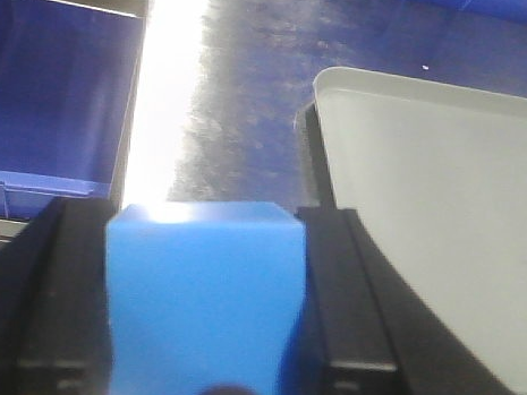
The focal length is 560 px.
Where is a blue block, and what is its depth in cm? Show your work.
Position in the image: (205, 277)
Edges: (109, 310), (300, 310)
Size in the image = 300 - 109 = 191 px
True size ≈ 3.2 cm
Depth = focal length * true size / size in the image = 560 * 3.2 / 191 = 9.4 cm
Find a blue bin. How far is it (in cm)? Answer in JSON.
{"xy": [26, 130], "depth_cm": 100.9}
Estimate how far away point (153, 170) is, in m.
0.359
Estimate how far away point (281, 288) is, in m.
0.095
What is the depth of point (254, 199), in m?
0.361
